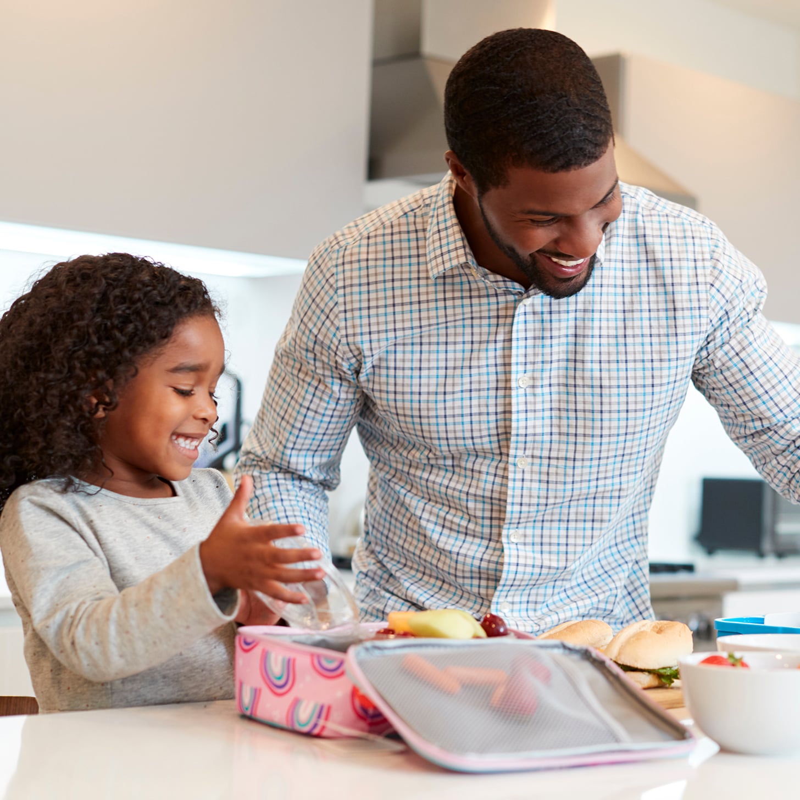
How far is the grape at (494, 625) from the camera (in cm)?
85.9
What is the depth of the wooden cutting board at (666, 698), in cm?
97.3
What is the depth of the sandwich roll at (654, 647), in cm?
101.4
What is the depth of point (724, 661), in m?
0.81
